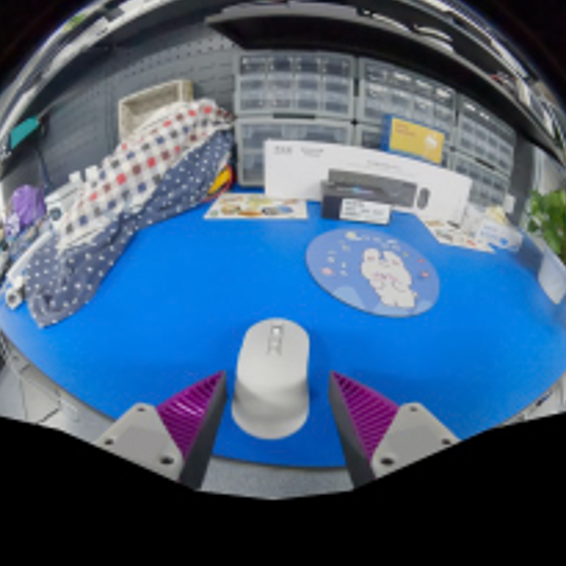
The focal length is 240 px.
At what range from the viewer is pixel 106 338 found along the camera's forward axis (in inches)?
8.87

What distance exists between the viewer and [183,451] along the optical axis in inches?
2.70

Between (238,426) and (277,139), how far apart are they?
569mm

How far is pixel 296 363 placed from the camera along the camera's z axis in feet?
0.624

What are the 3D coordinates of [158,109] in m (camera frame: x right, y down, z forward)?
(-0.403, -0.575, 0.555)

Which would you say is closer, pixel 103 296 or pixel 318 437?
pixel 318 437

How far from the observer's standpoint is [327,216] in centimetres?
46.1

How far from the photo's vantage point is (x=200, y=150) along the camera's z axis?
1.532 feet

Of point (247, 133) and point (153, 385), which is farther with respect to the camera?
point (247, 133)

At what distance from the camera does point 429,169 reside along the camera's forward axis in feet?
1.448

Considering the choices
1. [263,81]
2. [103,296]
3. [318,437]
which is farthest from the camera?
[263,81]

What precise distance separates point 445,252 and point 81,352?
61.3 centimetres

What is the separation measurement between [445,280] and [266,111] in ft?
1.699

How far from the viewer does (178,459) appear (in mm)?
62

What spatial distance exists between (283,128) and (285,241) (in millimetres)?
311

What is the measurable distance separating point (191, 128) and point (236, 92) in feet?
0.454

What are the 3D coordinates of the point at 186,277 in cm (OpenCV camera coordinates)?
(-13.4, -0.8, 31.7)

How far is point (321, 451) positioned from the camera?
0.156m

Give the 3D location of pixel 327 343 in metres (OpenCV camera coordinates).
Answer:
(0.046, 0.063, 0.242)

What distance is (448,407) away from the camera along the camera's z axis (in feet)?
0.569

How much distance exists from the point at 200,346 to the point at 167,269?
157 millimetres

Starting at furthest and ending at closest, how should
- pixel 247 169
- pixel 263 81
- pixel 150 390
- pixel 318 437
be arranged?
1. pixel 247 169
2. pixel 263 81
3. pixel 150 390
4. pixel 318 437

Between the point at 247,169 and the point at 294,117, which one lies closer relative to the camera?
the point at 294,117
